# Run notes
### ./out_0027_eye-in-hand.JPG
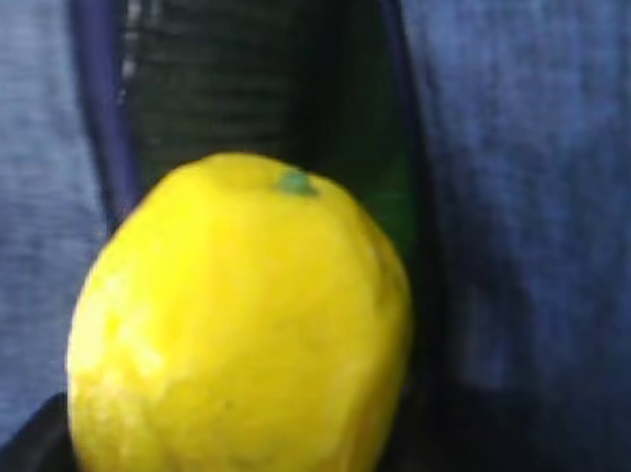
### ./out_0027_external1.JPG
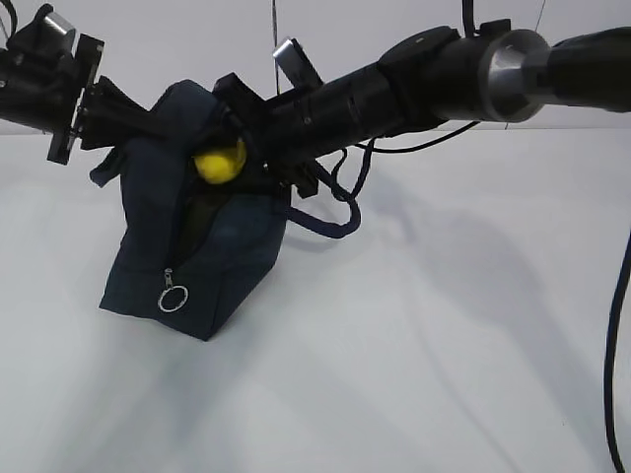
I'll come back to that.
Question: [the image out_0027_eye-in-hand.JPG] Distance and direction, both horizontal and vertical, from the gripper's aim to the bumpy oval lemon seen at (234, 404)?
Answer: Right 0.1 cm; up 2.4 cm.

